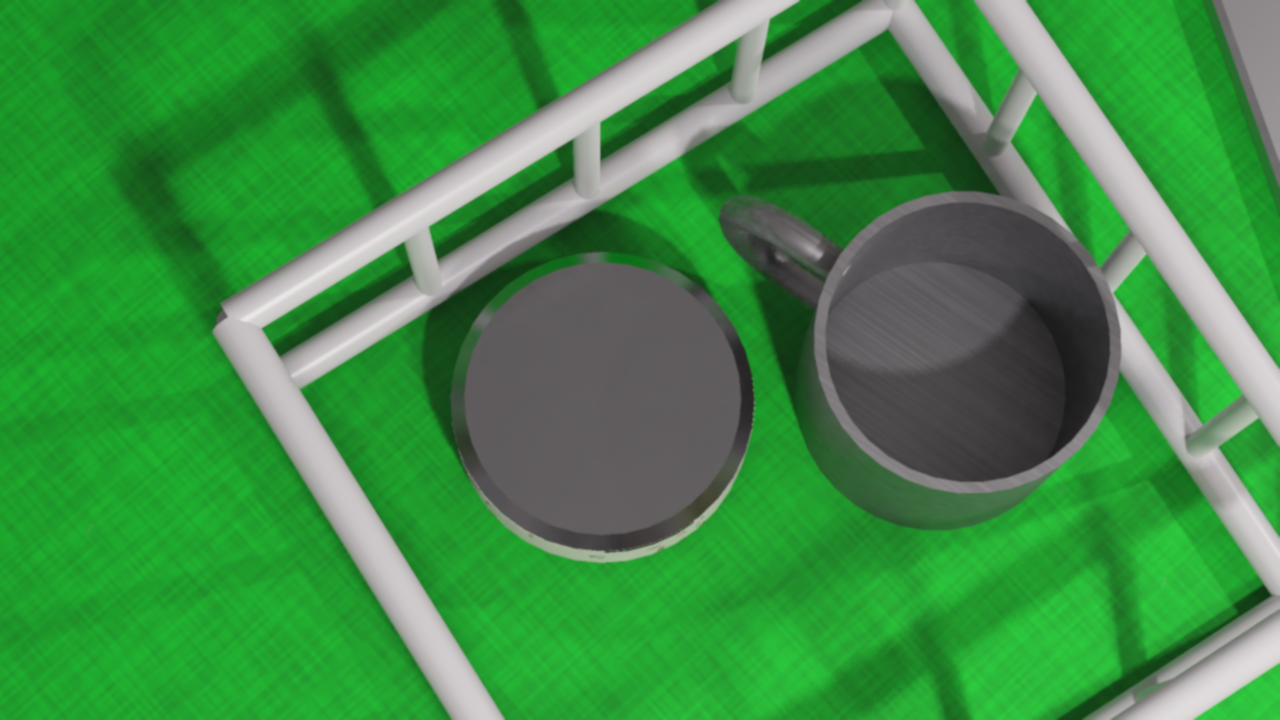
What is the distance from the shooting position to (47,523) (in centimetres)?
79.8

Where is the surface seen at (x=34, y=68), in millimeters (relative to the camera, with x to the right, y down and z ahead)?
(-180, -87, 824)

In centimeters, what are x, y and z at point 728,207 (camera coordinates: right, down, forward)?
(2.4, -4.2, 76.4)

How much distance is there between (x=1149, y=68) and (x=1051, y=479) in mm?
128

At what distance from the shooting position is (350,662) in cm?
79.2

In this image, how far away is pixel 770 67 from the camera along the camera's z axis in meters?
0.814

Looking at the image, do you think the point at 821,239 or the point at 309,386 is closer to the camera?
the point at 821,239

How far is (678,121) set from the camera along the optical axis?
81.1 centimetres

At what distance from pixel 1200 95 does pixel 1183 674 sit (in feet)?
0.682

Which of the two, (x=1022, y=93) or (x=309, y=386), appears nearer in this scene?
(x=1022, y=93)

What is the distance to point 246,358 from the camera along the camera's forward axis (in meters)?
0.704

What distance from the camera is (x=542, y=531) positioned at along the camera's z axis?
0.767 m

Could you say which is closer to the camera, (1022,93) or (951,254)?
(1022,93)

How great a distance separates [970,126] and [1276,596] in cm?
16.1

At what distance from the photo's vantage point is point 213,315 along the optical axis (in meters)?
0.810

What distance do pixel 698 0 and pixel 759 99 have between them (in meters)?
0.040

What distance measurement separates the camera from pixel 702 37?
2.370 ft
